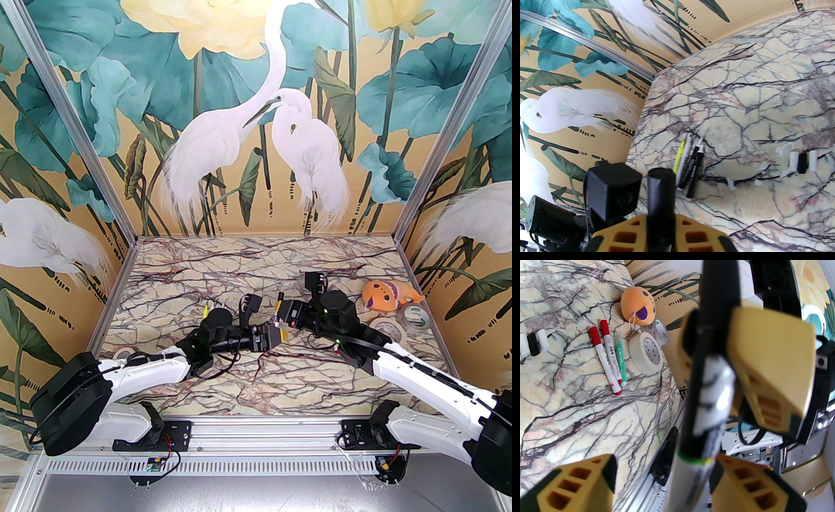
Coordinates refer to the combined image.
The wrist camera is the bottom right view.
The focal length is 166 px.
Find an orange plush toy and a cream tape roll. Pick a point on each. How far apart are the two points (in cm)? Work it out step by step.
Orange plush toy: pixel (638, 306), depth ≈ 37.1 cm
Cream tape roll: pixel (645, 352), depth ≈ 40.4 cm
Difference in the image plane ≈ 11.2 cm
Depth difference = 40.4 - 37.1 = 3.3 cm
Total distance = √(difference in the image plane² + depth difference²) = √(11.2² + 3.3²) = 11.7 cm
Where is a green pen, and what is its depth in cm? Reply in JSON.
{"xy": [621, 361], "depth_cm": 34.7}
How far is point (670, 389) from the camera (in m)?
0.575
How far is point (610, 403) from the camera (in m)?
0.300
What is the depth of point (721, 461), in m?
0.076
